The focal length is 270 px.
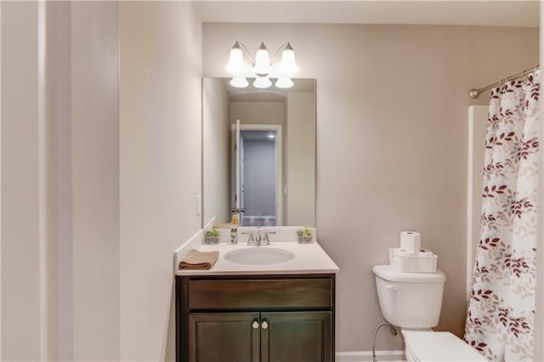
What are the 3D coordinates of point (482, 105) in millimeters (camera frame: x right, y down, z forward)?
(1540, -551, 1986)

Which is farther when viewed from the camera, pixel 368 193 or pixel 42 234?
pixel 368 193

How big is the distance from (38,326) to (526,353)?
7.17 feet

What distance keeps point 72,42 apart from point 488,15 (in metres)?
2.53

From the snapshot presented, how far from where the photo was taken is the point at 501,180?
173 cm

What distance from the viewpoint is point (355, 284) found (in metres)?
1.98

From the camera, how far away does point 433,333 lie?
1.71m

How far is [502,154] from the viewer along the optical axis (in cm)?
171

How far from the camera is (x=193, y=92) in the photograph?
172cm

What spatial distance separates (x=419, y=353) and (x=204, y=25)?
2.49 meters

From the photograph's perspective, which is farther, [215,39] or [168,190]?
[215,39]

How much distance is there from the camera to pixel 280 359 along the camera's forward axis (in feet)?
4.73

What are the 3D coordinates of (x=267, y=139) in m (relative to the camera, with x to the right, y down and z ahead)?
(-0.04, -0.31, 2.04)

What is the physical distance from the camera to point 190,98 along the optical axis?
65.2 inches

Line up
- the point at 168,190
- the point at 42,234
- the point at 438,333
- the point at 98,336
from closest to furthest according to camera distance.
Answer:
the point at 42,234 → the point at 98,336 → the point at 168,190 → the point at 438,333

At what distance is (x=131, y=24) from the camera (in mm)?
858

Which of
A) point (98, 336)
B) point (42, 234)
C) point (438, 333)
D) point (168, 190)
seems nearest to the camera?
point (42, 234)

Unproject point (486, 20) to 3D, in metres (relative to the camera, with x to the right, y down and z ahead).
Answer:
(1.54, -1.15, 1.94)

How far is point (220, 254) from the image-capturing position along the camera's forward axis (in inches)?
68.2

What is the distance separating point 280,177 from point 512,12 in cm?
194

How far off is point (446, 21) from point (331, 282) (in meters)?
2.00

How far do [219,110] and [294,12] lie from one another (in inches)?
33.0

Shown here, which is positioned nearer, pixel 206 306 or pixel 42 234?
pixel 42 234
